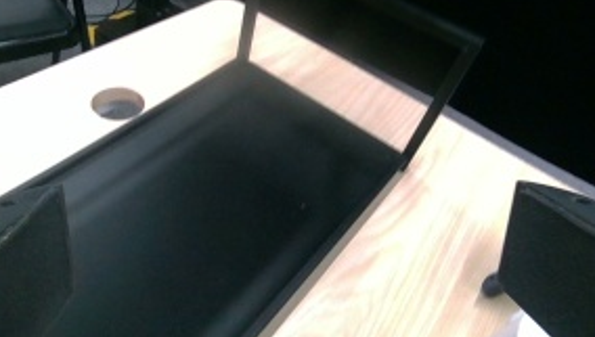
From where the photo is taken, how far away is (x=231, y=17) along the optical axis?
20.67 inches

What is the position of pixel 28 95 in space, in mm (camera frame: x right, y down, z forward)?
(-231, -63, 365)

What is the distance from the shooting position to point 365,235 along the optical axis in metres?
0.348

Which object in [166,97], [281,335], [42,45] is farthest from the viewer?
[42,45]

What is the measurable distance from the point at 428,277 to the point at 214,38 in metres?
0.322

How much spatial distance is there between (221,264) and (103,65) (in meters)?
0.242

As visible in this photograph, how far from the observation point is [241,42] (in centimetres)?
45.2

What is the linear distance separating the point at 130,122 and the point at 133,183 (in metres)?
0.059

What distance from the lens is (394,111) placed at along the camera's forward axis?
1.531 feet

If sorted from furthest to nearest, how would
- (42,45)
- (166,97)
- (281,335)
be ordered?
1. (42,45)
2. (166,97)
3. (281,335)

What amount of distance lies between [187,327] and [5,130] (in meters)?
0.218

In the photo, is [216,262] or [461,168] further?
[461,168]

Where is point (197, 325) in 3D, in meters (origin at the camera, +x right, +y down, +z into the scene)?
(-0.059, 0.093, 0.264)

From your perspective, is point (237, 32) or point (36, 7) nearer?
point (237, 32)

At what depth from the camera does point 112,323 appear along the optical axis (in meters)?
0.251

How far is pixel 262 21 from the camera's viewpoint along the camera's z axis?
53.6cm

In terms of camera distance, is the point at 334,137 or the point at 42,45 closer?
the point at 334,137

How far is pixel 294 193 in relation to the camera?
35.2 cm

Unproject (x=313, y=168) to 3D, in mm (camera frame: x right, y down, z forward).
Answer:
(11, 0, 375)

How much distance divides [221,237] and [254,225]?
0.027m

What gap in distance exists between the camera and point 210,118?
38.7 cm

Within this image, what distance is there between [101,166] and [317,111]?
200mm

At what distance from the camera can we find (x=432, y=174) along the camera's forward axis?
41.5 cm
